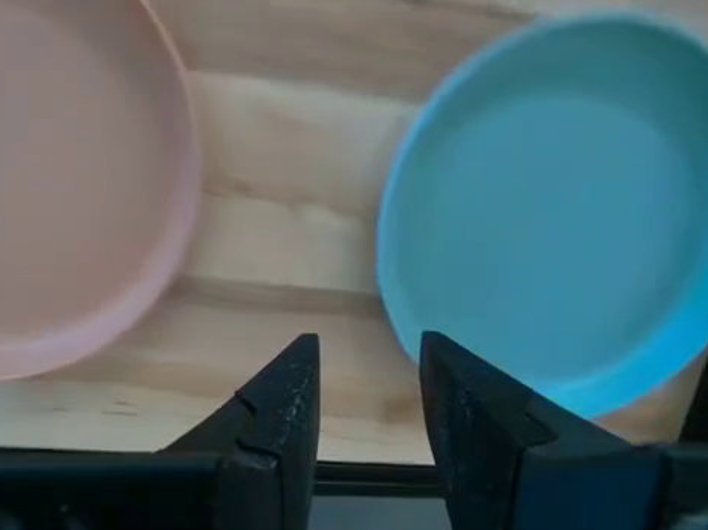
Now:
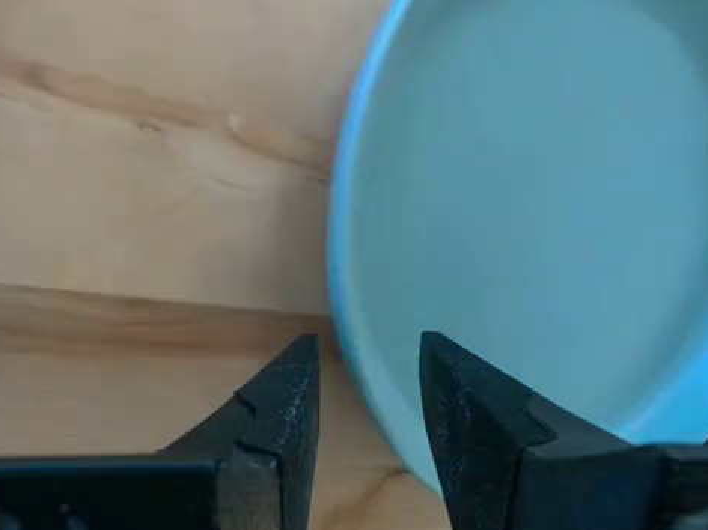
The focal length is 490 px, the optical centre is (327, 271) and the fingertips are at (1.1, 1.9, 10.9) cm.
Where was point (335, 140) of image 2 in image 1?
[380, 205]
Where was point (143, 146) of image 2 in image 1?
[287, 215]
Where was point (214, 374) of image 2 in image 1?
[321, 322]
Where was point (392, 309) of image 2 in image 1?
[417, 296]
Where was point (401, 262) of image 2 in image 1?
[419, 267]
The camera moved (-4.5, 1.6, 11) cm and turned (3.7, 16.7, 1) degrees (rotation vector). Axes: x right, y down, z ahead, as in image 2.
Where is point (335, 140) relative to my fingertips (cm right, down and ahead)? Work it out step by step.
Same point in image 1: (380, 205)
Lens distortion: small
With the camera's turn undone = (380, 205) rotated by (-3.7, -16.7, -1) degrees = (235, 237)
Parallax in x = 235 − 335 = -100 px
Pixels from centre = 235 − 327 = -92 px
Depth = (focal length × move right − pixels from centre × move ahead) ÷ parallax = (490 × (-4.5) − (-92) × 11) ÷ (-100) = (-2205 − (-1012)) ÷ (-100) = -1193 ÷ (-100) = 11.9 cm
Right of the camera = (x − centre x) × depth ÷ focal length = (335 − 327) × 11.9 ÷ 490 = 0.2 cm
Down from the camera = (y − centre y) × depth ÷ focal length = (140 − 271) × 11.9 ÷ 490 = -3.2 cm
Offset = (right, down, depth) − fingertips = (0.2, -3.2, 11.9) − (1.1, 1.9, 10.9) = (-0.9, -5.1, 1.0) cm
Between the fingers? no
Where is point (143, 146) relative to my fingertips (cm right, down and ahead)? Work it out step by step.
Same point in image 1: (287, 215)
Lens distortion: small
With the camera's turn undone = (287, 215) rotated by (-3.7, -16.7, -1) degrees = (135, 246)
Parallax in y = 246 − 146 = 100 px
Pixels from centre = 246 − 271 = -25 px
Depth = (focal length × move down − pixels from centre × move ahead) ÷ parallax = (490 × 1.6 − (-25) × 11) ÷ 100 = (784 − (-275)) ÷ 100 = 1059 ÷ 100 = 10.6 cm
Right of the camera = (x − centre x) × depth ÷ focal length = (143 − 327) × 10.6 ÷ 490 = -4.0 cm
Down from the camera = (y − centre y) × depth ÷ focal length = (146 − 271) × 10.6 ÷ 490 = -2.7 cm
Offset = (right, down, depth) − fingertips = (-4.0, -2.7, 10.6) − (1.1, 1.9, 10.9) = (-5.1, -4.6, -0.3) cm
Between the fingers? no
